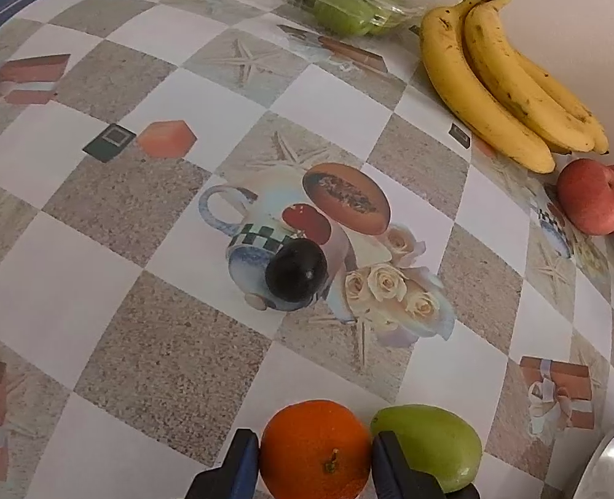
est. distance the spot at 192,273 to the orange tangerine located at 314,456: 97 millimeters.
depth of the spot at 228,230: 178 millimeters.
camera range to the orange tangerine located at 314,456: 101 millimeters.
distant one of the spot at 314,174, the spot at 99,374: The spot at 314,174.
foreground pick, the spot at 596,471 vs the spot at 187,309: The spot at 187,309.
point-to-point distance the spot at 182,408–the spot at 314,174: 138 millimeters.
